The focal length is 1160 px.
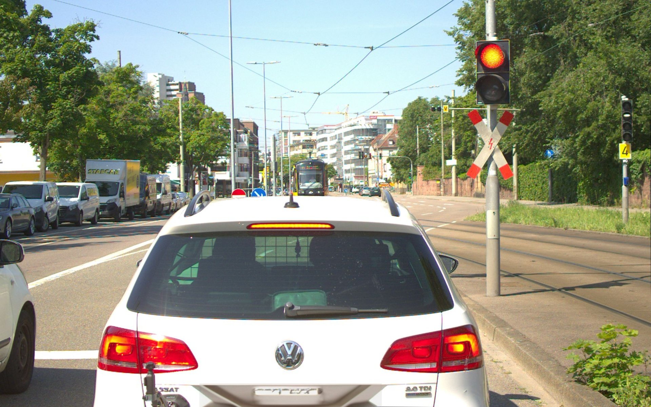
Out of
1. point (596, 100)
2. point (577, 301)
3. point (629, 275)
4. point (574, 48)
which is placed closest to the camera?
point (577, 301)

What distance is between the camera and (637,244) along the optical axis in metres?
25.1

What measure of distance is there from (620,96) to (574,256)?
31521 mm

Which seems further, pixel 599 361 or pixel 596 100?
pixel 596 100

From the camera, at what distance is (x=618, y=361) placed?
7.73 meters

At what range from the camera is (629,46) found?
51.0 m

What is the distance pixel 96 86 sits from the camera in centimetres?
5594

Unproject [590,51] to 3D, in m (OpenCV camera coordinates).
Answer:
(12.50, -6.88, 54.36)

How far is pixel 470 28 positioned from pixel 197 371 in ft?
196

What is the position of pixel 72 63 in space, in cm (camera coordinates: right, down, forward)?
(-1224, -658, 5666)

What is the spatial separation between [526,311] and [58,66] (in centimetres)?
4813

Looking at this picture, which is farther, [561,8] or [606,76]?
[561,8]

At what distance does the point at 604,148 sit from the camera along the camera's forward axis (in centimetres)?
5356

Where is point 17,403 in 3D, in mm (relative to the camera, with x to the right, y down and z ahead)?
(-2144, 1418, 8146)

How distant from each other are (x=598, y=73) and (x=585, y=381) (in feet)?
151

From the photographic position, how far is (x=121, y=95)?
65.7 meters

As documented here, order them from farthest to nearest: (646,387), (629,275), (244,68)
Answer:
(244,68)
(629,275)
(646,387)

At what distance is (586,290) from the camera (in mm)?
14807

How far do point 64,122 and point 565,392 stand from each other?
4783cm

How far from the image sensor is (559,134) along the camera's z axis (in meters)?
59.5

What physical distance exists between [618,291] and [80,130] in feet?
144

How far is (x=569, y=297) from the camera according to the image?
1372cm

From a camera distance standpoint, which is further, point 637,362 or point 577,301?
point 577,301
